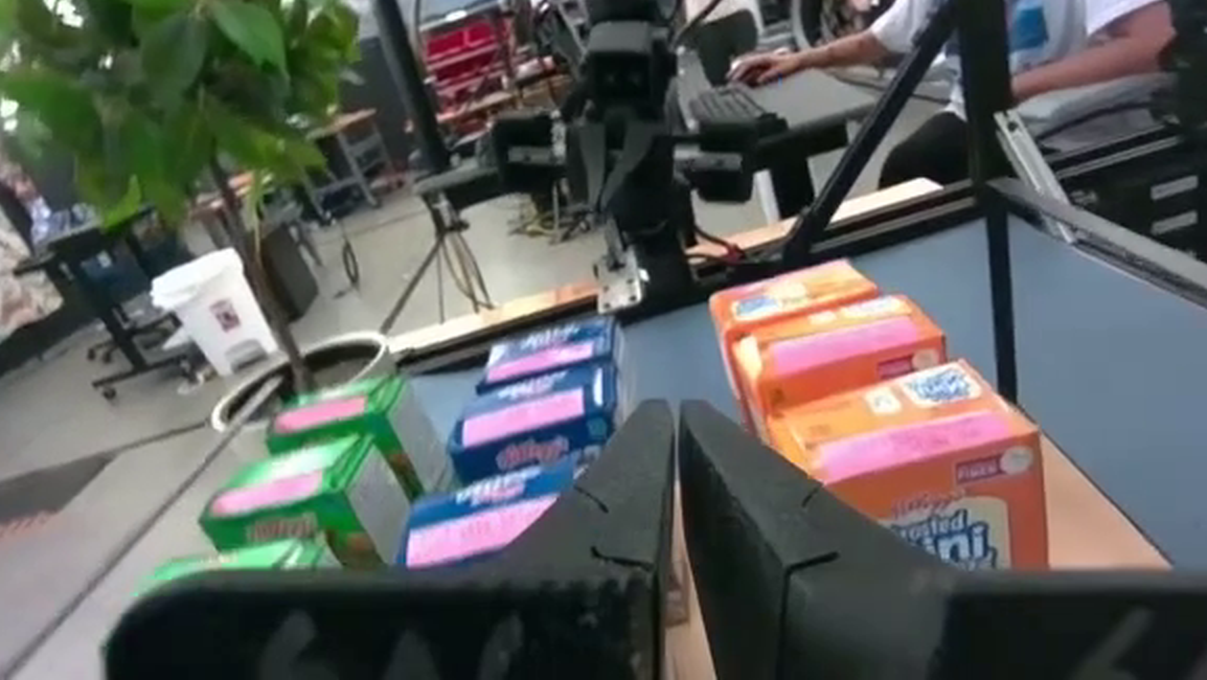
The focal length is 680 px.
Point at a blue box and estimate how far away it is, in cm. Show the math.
Position in the image: (538, 421)
Edge pixels: (448, 440), (620, 405)
Apparent size = √((620 − 448)² + (440 − 405)²) = 176 px
Actual size ≈ 7.5 cm
Depth = focal length × actual size ÷ apparent size = 680 × 7.5 ÷ 176 = 29.0 cm
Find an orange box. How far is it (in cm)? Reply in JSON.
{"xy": [921, 448], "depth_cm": 19.9}
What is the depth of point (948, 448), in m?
0.197
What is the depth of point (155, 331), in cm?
417.8
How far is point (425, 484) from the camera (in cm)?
36.5
